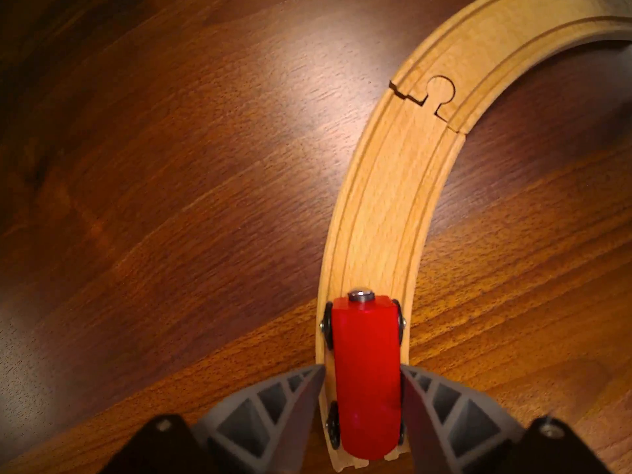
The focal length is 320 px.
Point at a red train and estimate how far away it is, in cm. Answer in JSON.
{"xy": [364, 378], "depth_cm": 11.7}
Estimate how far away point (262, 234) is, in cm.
14.1
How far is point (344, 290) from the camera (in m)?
0.133
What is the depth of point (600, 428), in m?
0.156
